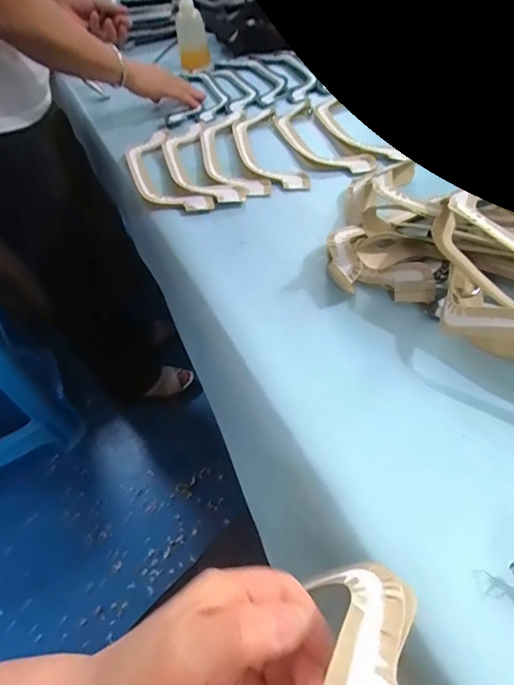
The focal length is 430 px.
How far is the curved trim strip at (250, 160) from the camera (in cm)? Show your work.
Edges: (262, 110), (303, 190)
Actual size ≈ 14.1 cm
Size in pixels = sqrt((303 - 262)^2 + (190 - 110)^2) = 90 px
Distance = focal length * actual size / size in pixels = 430 * 14.1 / 90 = 67.4 cm
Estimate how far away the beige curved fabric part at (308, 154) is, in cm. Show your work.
Edges: (286, 112), (356, 176)
Actual size ≈ 15.0 cm
Size in pixels = sqrt((356 - 286)^2 + (176 - 112)^2) = 95 px
Distance = focal length * actual size / size in pixels = 430 * 15.0 / 95 = 67.9 cm
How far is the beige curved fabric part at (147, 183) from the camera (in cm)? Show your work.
Edges: (156, 132), (210, 210)
Actual size ≈ 14.1 cm
Size in pixels = sqrt((210 - 156)^2 + (210 - 132)^2) = 95 px
Distance = focal length * actual size / size in pixels = 430 * 14.1 / 95 = 63.8 cm
